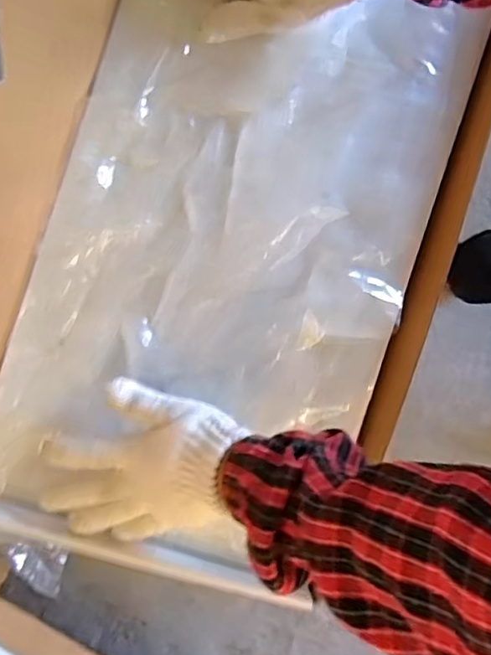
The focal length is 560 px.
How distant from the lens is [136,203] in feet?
1.512

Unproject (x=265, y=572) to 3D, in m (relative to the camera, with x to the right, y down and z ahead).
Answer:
(0.012, 0.148, 0.358)

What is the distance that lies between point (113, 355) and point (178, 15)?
0.953ft

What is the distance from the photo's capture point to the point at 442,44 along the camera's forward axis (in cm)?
45.9

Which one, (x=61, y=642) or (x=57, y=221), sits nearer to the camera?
(x=57, y=221)

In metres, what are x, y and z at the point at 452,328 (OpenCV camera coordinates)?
(0.381, -0.001, 1.042)

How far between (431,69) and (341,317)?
228 mm

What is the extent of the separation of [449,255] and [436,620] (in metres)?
0.330

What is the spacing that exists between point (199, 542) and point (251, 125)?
1.191 feet

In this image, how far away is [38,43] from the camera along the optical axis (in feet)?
2.176

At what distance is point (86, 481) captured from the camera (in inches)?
17.68

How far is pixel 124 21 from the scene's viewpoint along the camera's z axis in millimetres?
445

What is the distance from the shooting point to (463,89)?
45.6cm

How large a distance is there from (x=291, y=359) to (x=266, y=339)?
0.029 meters

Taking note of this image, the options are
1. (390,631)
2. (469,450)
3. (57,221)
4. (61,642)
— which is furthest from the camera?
(469,450)

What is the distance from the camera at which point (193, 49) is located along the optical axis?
0.452 m

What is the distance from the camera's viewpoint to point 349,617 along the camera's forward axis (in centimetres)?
30.5

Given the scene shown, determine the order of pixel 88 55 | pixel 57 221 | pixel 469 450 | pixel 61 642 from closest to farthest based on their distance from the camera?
1. pixel 57 221
2. pixel 88 55
3. pixel 61 642
4. pixel 469 450

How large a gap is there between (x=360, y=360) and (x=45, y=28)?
0.535m

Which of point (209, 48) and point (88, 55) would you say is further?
point (88, 55)

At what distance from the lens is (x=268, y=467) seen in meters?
0.365

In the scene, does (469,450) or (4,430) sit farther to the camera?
(469,450)

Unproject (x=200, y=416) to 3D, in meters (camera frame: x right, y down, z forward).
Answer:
(-0.034, 0.065, 0.426)
